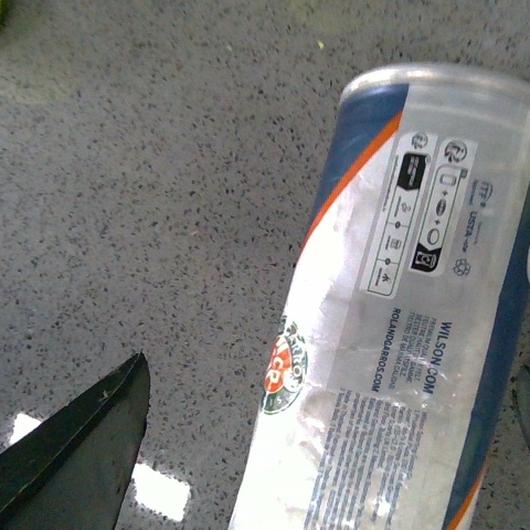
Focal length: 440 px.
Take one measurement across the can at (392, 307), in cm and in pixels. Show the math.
Real size: about 6.7 cm
Edge pixels: (290, 283), (517, 338)
Size in pixels = sqrt((517 - 290)^2 + (338 - 283)^2) = 234 px
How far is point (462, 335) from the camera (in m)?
0.114
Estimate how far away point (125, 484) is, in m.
0.089
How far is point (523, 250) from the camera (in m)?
0.118
